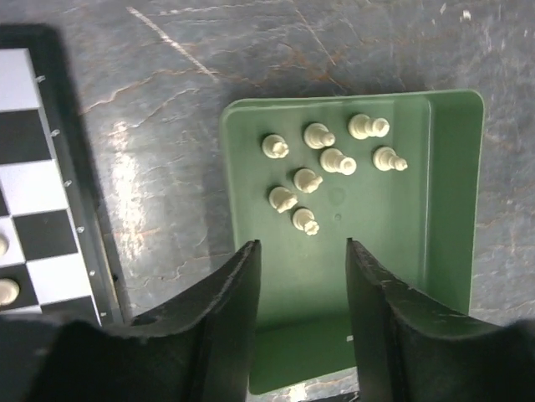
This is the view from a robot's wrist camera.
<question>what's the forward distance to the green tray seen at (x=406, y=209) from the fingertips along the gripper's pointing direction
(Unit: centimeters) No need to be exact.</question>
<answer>12 cm</answer>
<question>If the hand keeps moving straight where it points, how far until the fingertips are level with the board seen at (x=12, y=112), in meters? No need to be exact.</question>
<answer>0.10 m</answer>
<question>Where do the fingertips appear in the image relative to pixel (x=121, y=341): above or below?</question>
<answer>Above</answer>
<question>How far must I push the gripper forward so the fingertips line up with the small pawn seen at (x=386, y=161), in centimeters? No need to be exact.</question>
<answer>13 cm</answer>
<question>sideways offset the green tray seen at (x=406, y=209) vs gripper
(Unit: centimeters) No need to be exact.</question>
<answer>9 cm to the right</answer>
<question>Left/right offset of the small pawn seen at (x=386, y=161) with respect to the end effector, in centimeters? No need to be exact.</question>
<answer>7 cm to the right</answer>
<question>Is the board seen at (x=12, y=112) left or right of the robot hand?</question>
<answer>Left</answer>
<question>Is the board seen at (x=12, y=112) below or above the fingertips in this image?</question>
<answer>Above</answer>
